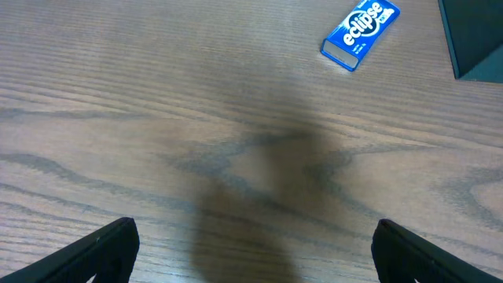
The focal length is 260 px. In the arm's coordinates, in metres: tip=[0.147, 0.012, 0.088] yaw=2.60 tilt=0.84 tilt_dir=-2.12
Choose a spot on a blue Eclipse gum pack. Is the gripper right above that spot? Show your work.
Blue Eclipse gum pack: pixel (346, 45)
Going straight down, the gripper lands at: (251, 238)
Gap right in the image ≈ 0.084 m
Gap up in the image ≈ 0.160 m
Image right, in the arm's axes = (cos(yaw), sin(yaw)) = (cos(2.60), sin(2.60)) = (-0.857, 0.516)
Image up, in the arm's axes = (-sin(yaw), cos(yaw)) = (-0.516, -0.857)
Move = gap right * image right + gap up * image up = 0.084 * (-0.857, 0.516) + 0.160 * (-0.516, -0.857) = (-0.155, -0.094) m
New position = tip + move = (0.147, 0.012) + (-0.155, -0.094) = (-0.008, -0.082) m
Distance to move = sqrt((-0.155)^2 + (-0.094)^2) = 0.181 m
Lined up (within 0.02 m)? 0.181 >= 0.02, so no
